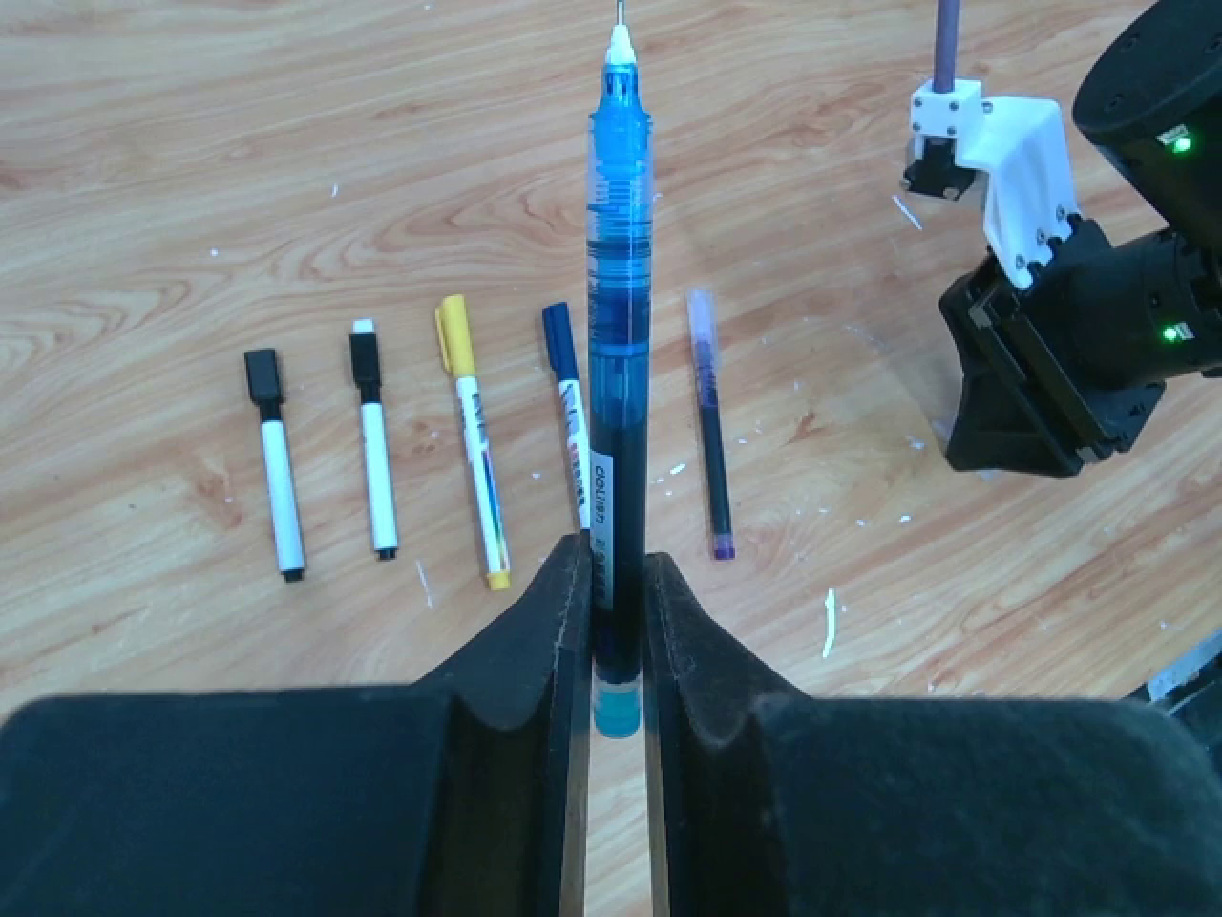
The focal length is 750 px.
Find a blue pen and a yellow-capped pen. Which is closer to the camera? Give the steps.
Blue pen: at (617, 205), depth ≈ 10.5 cm
Yellow-capped pen: at (451, 314), depth ≈ 35.4 cm
Comparison: 10.5 < 35.4
Closer: blue pen
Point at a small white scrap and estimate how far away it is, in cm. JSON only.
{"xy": [829, 602], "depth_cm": 37.1}
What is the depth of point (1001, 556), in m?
0.398
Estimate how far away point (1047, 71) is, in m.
0.497
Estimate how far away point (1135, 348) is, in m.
0.280
